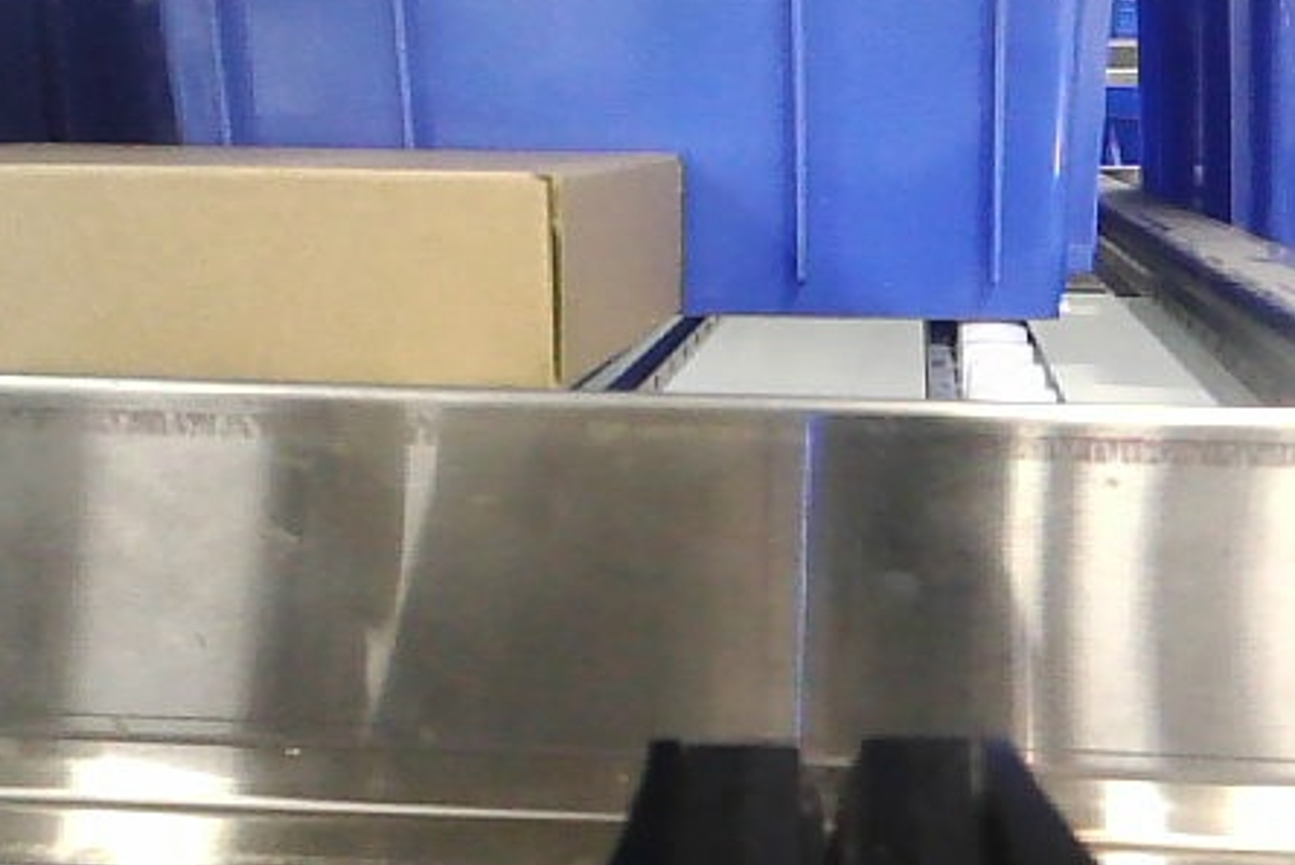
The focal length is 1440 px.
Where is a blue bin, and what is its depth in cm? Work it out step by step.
Position in the image: (627, 39)
Edge pixels: (167, 56), (1104, 56)
Size in the image = 1104 - 167 = 937 px
Physical size ≈ 30.1 cm
Depth = focal length * physical size / size in the image = 1440 * 30.1 / 937 = 46.3 cm
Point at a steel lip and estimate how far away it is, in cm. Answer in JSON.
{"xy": [816, 583], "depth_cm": 25.2}
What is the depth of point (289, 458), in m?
0.258
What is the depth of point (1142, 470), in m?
0.241
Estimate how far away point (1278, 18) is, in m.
0.597
